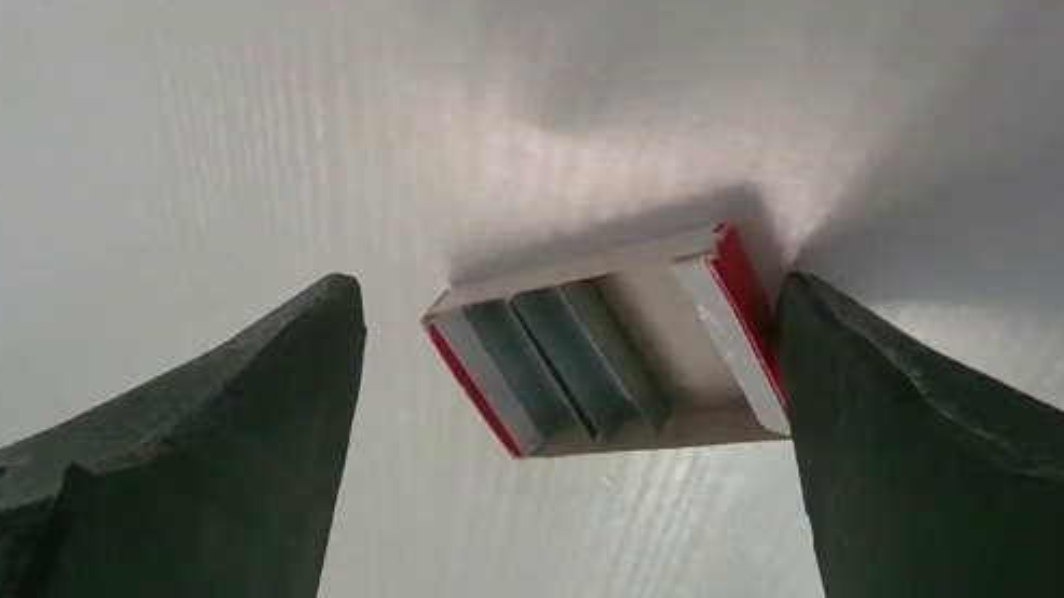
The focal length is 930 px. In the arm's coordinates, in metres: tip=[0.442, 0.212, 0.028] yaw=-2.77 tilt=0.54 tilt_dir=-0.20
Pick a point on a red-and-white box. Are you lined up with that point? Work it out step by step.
Red-and-white box: pixel (676, 281)
Going straight down, the gripper lands at: (604, 244)
Error right in the picture ≈ 0.014 m
Error up in the picture ≈ -0.003 m
Picture right, in the arm's axes = (cos(yaw), sin(yaw)) = (cos(-2.77), sin(-2.77)) = (-0.932, -0.363)
Picture up, in the arm's axes = (-sin(yaw), cos(yaw)) = (0.363, -0.932)
Move = error right · picture right + error up · picture up = 0.014 · (-0.932, -0.363) + (-0.003) · (0.363, -0.932) = (-0.014, -0.002) m
New position = tip + move = (0.442, 0.212) + (-0.014, -0.002) = (0.428, 0.210) m
Distance to move = √((-0.014)² + (-0.002)²) = 0.014 m
Lined up (within 0.02 m)? 0.014 < 0.02, so yes
